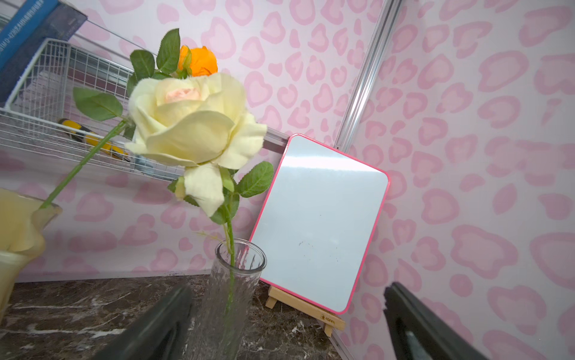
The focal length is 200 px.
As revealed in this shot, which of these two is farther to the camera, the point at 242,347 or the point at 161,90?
the point at 242,347

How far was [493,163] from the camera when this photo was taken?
368mm

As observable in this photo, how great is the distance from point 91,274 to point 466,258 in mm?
736

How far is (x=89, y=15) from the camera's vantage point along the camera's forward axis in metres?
0.333

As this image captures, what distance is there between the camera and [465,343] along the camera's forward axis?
60 millimetres

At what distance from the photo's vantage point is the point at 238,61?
1.505 ft

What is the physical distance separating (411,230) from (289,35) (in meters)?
0.519

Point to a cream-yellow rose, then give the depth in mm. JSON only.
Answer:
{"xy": [193, 124], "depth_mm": 145}

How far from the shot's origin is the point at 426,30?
51.1 cm

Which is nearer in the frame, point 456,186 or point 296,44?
point 456,186

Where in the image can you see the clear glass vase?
[237, 280]

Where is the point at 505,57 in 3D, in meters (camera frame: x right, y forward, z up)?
(0.418, 0.380, 0.216)

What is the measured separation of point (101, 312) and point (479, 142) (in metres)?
0.753

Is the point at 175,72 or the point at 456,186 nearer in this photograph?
the point at 175,72

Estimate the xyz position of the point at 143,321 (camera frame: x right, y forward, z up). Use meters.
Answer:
(-0.050, 0.071, -0.046)

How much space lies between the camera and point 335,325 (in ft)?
1.536

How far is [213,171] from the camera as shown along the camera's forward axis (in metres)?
0.170

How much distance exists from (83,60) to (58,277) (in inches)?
14.56

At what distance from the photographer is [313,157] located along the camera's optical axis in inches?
20.25
